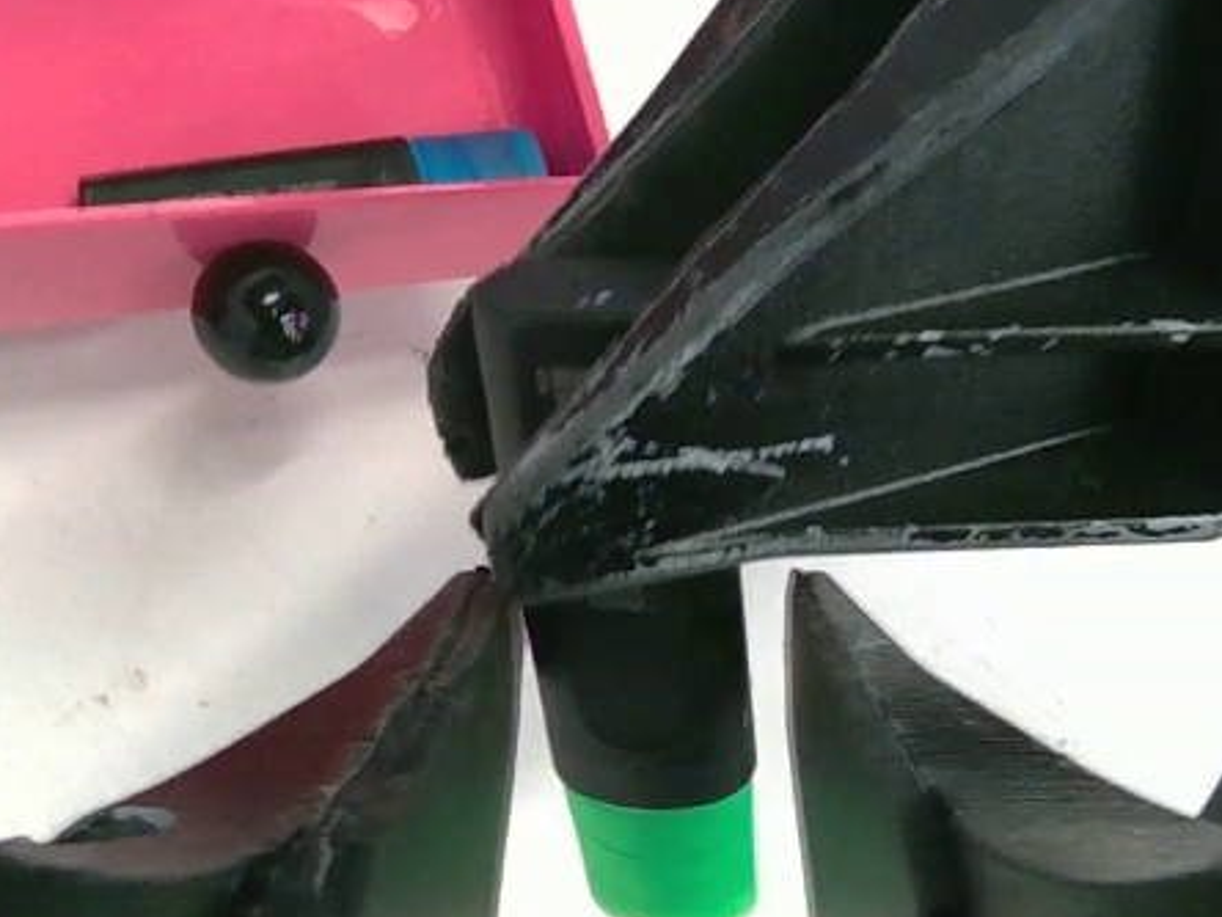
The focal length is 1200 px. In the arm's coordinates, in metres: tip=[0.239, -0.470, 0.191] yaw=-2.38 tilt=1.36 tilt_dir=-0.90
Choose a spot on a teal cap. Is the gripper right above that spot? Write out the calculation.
Teal cap: at (670, 855)
Going straight down, the gripper lands at: (655, 602)
Offset right in the image ≈ 0.008 m
Offset up in the image ≈ -0.027 m
Image right, in the arm's axes = (cos(yaw), sin(yaw)) = (cos(-2.38), sin(-2.38)) = (-0.724, -0.690)
Image up, in the arm's axes = (-sin(yaw), cos(yaw)) = (0.690, -0.724)
Move = offset right × image right + offset up × image up = 0.008 × (-0.724, -0.690) + (-0.027) × (0.690, -0.724) = (-0.024, 0.014) m
Target = tip + move = (0.239, -0.470) + (-0.024, 0.014) = (0.215, -0.456) m
Distance to move = √((-0.024)² + 0.014²) = 0.028 m
Lined up (within 0.02 m)? 0.028 ≥ 0.02, so no
